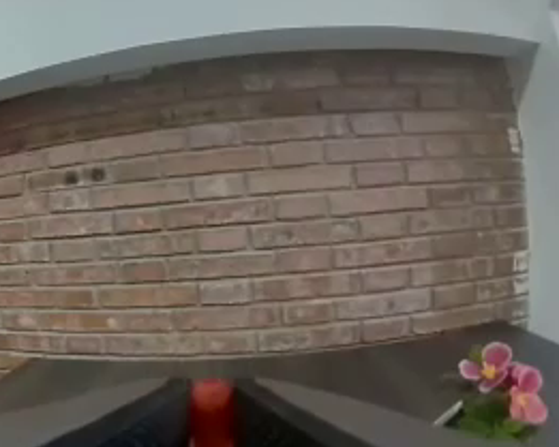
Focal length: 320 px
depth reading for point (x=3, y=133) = 63.8 cm
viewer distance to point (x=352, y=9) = 58.6 cm
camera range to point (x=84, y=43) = 52.8 cm
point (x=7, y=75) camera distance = 50.8 cm
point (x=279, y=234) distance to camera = 71.4 cm
